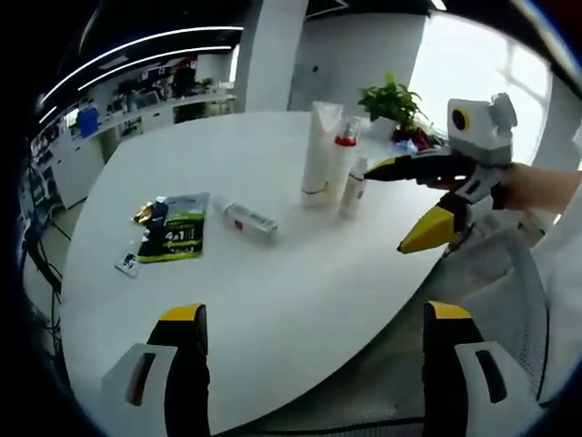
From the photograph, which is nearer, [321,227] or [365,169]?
[365,169]

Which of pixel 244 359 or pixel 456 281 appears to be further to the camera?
pixel 456 281

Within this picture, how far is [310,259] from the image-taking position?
0.879 ft

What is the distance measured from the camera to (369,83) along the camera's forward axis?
2.067 m

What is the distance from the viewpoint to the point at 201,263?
228mm

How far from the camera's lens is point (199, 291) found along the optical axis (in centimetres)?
19.7

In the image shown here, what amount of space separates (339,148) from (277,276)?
8.76 inches

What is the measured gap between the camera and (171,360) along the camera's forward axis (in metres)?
0.125

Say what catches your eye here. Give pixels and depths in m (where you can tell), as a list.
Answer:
- gold-coloured wrapper (144, 214)
- small clear bottle (245, 217)
- small white bottle (354, 187): 0.307 m
- small card (127, 265)

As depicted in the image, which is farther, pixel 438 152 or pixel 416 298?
pixel 416 298

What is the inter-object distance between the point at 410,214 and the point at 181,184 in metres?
0.524

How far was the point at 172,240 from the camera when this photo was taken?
239mm

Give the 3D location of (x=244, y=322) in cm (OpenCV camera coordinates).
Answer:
(-7.2, 10.8, 18.4)

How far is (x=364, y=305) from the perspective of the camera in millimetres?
223

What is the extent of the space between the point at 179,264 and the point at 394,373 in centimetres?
30.4

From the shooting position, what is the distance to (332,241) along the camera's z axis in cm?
30.0

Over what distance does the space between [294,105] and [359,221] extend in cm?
345.8

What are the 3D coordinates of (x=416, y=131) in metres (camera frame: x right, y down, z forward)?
(0.590, -0.510, 0.853)
